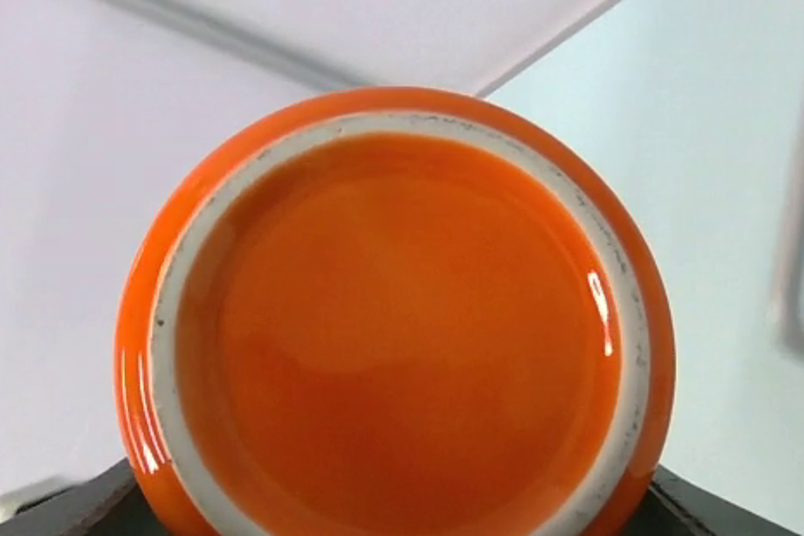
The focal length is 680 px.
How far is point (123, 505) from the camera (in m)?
0.098
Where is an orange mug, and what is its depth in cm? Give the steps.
Pixel: (395, 331)
Endpoints: (130, 274), (658, 456)
Apparent span = sqrt((658 - 130)^2 + (456 - 274)^2) = 558 px
Real span ≈ 7.9 cm
Distance = focal length * real span / apparent span = 680 * 7.9 / 558 = 9.6 cm
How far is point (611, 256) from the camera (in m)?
0.097
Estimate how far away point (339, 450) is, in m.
0.096
